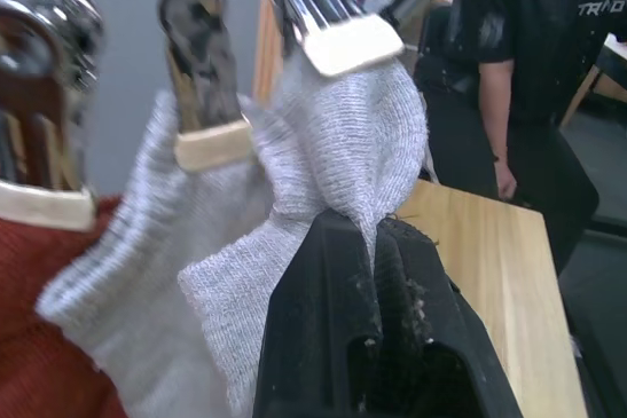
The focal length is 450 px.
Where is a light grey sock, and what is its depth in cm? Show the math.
Pixel: (338, 141)
Endpoints: (213, 357), (379, 65)
Size in the image = √((379 − 213)² + (357 − 65)²) = 336 px
True size ≈ 7.3 cm
Distance = focal length × true size ÷ size in the image = 450 × 7.3 ÷ 336 = 9.8 cm
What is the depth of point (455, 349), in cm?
6.2
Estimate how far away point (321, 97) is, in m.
0.095
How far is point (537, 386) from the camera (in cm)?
31.8
